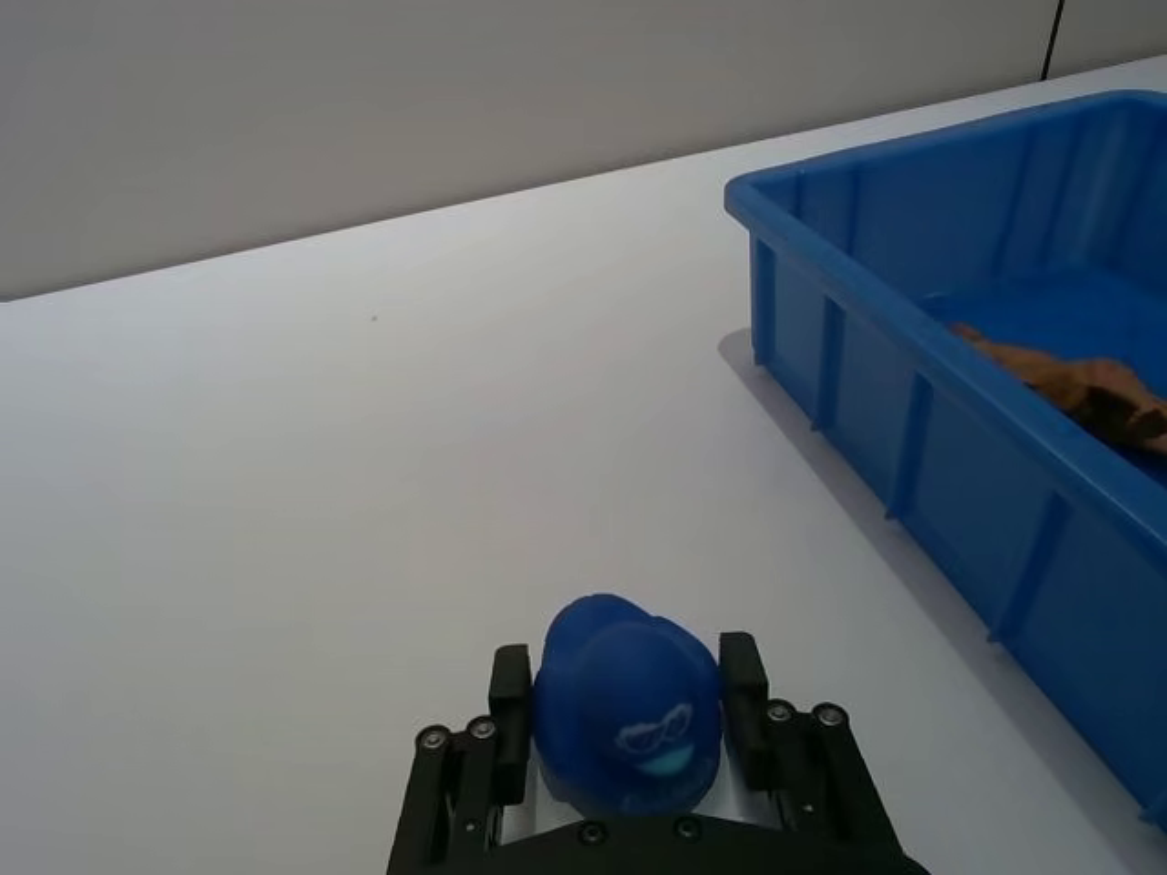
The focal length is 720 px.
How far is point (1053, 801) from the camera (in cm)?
15.4
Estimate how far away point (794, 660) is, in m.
0.188
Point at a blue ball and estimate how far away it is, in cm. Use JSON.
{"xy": [624, 704], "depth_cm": 14.3}
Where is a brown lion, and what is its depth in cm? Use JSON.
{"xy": [1076, 383], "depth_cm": 20.8}
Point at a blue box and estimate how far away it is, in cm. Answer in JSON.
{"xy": [857, 174], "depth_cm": 25.5}
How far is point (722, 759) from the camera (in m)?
0.161
